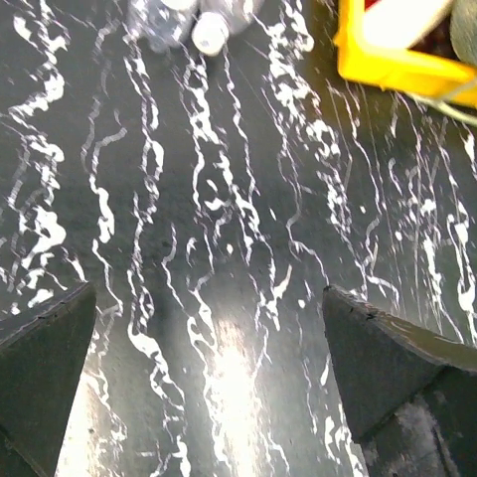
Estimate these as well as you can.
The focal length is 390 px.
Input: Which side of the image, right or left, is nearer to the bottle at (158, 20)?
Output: left
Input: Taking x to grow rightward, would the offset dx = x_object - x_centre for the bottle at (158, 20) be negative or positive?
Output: negative
